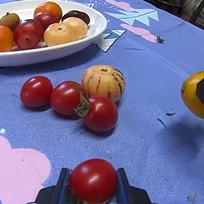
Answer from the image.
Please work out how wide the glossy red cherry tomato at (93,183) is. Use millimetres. 30mm
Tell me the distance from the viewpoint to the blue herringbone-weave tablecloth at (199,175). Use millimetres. 141mm
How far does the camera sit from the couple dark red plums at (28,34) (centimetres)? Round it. 20cm
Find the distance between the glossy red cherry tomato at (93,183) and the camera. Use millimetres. 103mm
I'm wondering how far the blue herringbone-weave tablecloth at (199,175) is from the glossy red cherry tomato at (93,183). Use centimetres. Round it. 10cm
